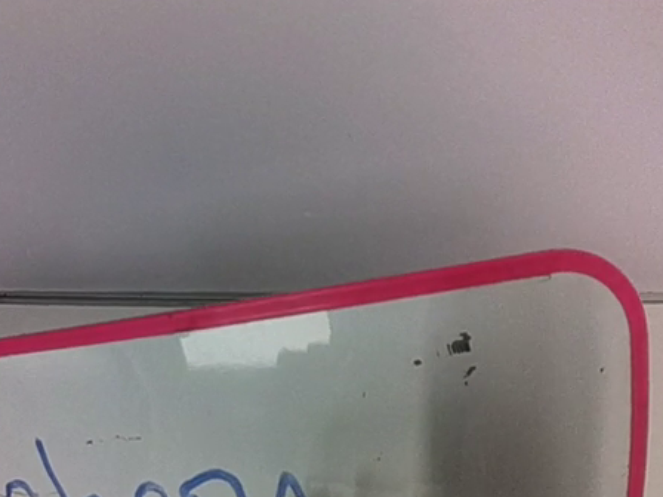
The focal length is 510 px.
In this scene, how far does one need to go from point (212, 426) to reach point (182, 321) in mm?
33

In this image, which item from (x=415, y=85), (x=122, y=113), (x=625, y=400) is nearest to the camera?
(x=625, y=400)

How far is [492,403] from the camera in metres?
0.135

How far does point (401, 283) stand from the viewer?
138 mm

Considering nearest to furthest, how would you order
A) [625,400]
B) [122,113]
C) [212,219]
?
1. [625,400]
2. [122,113]
3. [212,219]

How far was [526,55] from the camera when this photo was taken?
373mm

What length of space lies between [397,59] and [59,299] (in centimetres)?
61.4

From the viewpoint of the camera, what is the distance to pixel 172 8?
0.412 metres

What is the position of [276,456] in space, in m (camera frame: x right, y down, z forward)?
(-0.015, 0.061, 0.140)

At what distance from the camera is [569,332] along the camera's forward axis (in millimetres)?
133

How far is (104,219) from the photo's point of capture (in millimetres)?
602

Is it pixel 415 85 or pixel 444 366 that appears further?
pixel 415 85

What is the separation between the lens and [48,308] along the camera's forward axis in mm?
636

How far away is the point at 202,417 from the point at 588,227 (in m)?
0.427

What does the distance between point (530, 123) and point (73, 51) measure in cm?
44.9

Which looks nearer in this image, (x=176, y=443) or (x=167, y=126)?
(x=176, y=443)

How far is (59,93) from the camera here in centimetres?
49.6

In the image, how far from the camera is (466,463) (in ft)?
0.443

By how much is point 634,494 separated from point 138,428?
16.0 cm

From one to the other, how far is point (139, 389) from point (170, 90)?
1.294 ft

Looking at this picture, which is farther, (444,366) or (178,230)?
(178,230)

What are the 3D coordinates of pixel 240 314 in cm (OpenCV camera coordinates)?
(-2.6, 1.8, 14.1)

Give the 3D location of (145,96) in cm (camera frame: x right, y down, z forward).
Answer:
(-18.4, -15.7, 47.8)
